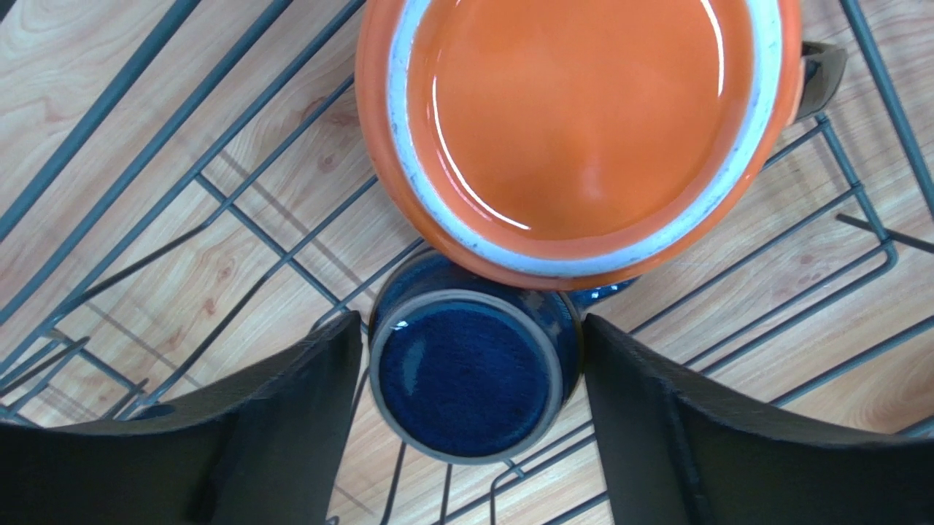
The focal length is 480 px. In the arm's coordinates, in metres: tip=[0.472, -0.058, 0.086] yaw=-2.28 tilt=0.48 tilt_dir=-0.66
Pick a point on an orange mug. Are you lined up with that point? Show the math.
Orange mug: at (572, 121)
Spot straight below the gripper: (471, 327)
Offset right in the picture: about 0.019 m
Offset up in the picture: about 0.066 m
Picture right, in the arm's axes = (cos(yaw), sin(yaw)) = (cos(-2.28), sin(-2.28)) = (-0.651, -0.759)
Picture up, in the arm's axes = (-sin(yaw), cos(yaw)) = (0.759, -0.651)
Move = offset right * picture right + offset up * picture up = 0.019 * (-0.651, -0.759) + 0.066 * (0.759, -0.651) = (0.038, -0.057) m
New position = tip + move = (0.472, -0.058) + (0.038, -0.057) = (0.510, -0.115) m
Distance to move = sqrt(0.038^2 + (-0.057)^2) = 0.069 m
Lined up (within 0.02 m)? 0.069 >= 0.02, so no
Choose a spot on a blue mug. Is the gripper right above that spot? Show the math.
Blue mug: at (475, 337)
Spot straight below the gripper: (471, 327)
Offset right in the picture: about 0.002 m
Offset up in the picture: about 0.013 m, ignoring height (the point only appears below the landing spot because of the viewpoint)
Picture right, in the arm's axes = (cos(yaw), sin(yaw)) = (cos(-2.28), sin(-2.28)) = (-0.651, -0.759)
Picture up, in the arm's axes = (-sin(yaw), cos(yaw)) = (0.759, -0.651)
Move = offset right * picture right + offset up * picture up = 0.002 * (-0.651, -0.759) + 0.013 * (0.759, -0.651) = (0.009, -0.010) m
New position = tip + move = (0.472, -0.058) + (0.009, -0.010) = (0.481, -0.068) m
Distance to move = sqrt(0.009^2 + (-0.010)^2) = 0.013 m
Lined up (within 0.02 m)? 0.013 < 0.02, so yes
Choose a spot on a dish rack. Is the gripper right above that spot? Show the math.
Dish rack: at (549, 460)
Spot straight below the gripper: (471, 327)
Offset right in the picture: about 0.044 m
Offset up in the picture: about -0.132 m
Picture right, in the arm's axes = (cos(yaw), sin(yaw)) = (cos(-2.28), sin(-2.28)) = (-0.651, -0.759)
Picture up, in the arm's axes = (-sin(yaw), cos(yaw)) = (0.759, -0.651)
Move = offset right * picture right + offset up * picture up = 0.044 * (-0.651, -0.759) + (-0.132) * (0.759, -0.651) = (-0.129, 0.053) m
New position = tip + move = (0.472, -0.058) + (-0.129, 0.053) = (0.343, -0.005) m
Distance to move = sqrt((-0.129)^2 + 0.053^2) = 0.139 m
Lined up (within 0.02 m)? 0.139 >= 0.02, so no
